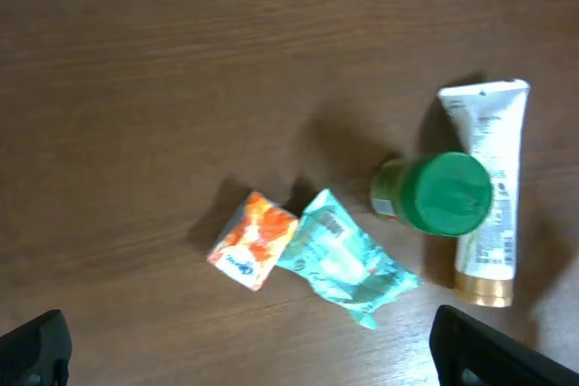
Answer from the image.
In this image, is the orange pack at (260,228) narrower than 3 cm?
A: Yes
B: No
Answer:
B
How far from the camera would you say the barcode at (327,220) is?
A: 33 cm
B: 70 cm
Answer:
A
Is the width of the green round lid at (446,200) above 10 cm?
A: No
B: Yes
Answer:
A
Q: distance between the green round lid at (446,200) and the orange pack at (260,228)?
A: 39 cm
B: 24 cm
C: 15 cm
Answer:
C
